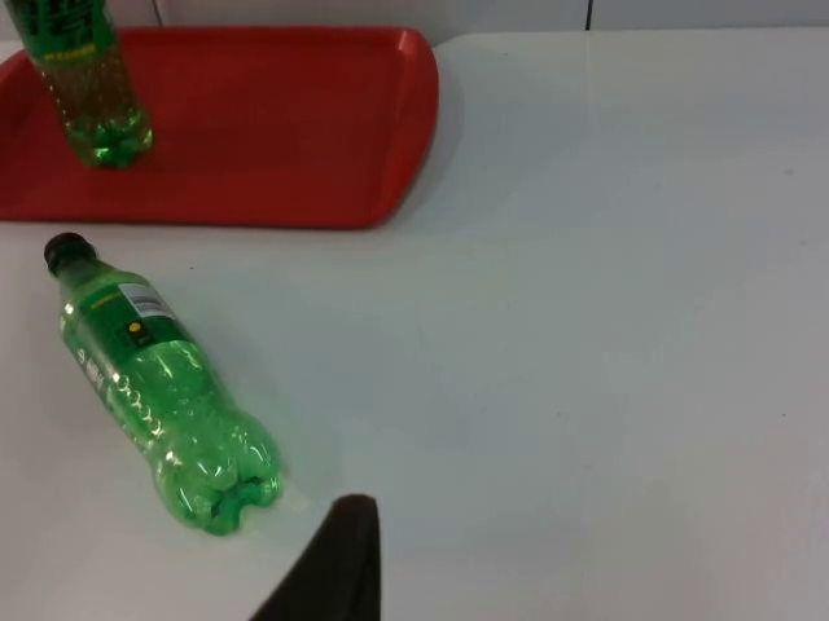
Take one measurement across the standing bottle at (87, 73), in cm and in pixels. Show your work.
Actual size ≈ 5.8 cm
Edge pixels: (48, 91), (122, 58)
Size in pixels = √((122 - 48)² + (91 - 58)²) = 81 px
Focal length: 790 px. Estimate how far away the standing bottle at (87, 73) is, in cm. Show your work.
Depth = focal length × actual size / size in pixels = 790 × 5.8 / 81 = 56.6 cm
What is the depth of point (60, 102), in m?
0.583
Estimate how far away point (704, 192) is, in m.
0.575
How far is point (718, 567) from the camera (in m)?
0.397
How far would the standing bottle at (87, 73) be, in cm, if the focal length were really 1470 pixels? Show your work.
Depth = focal length × actual size / size in pixels = 1470 × 5.8 / 81 = 105.3 cm
